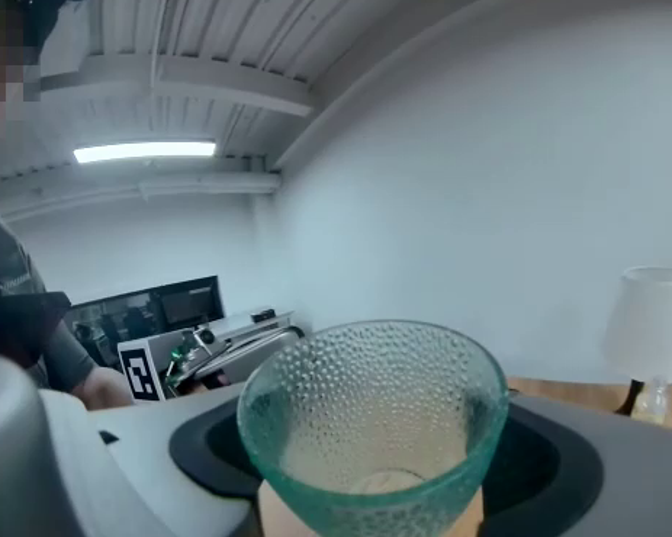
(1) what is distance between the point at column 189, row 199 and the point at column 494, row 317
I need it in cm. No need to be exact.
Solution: 344
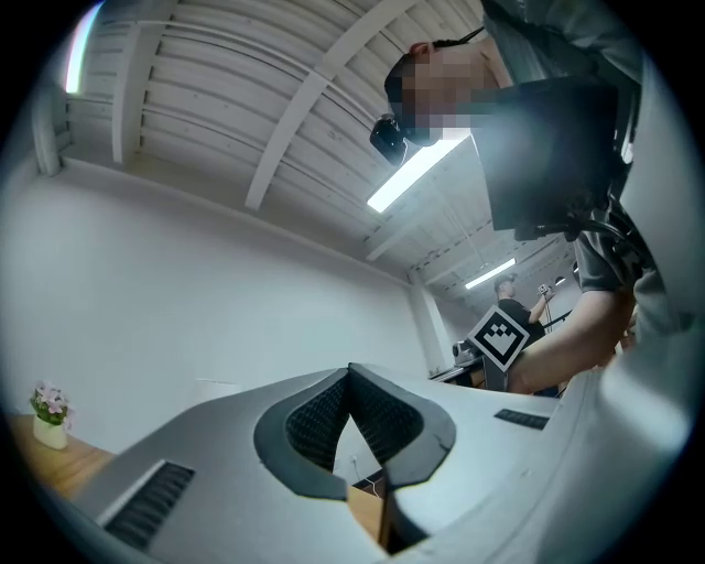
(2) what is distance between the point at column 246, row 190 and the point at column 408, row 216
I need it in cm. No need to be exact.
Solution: 172
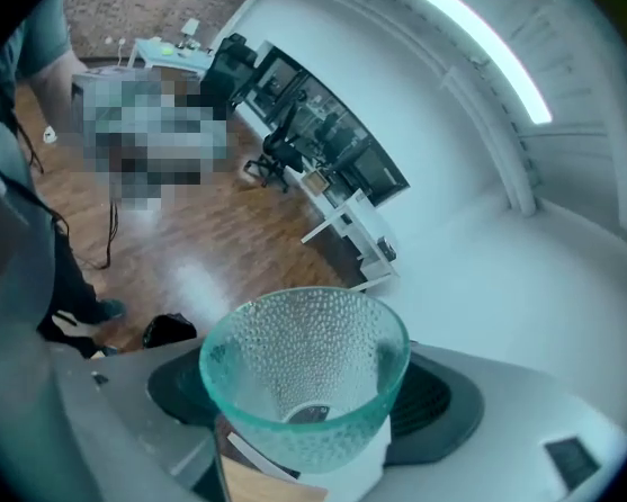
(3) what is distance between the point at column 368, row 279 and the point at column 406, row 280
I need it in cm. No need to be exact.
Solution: 63
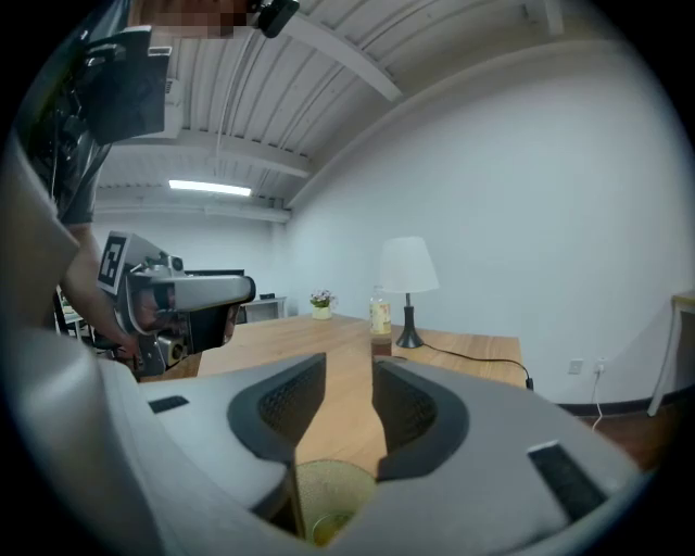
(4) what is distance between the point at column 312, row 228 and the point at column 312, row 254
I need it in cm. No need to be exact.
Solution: 38
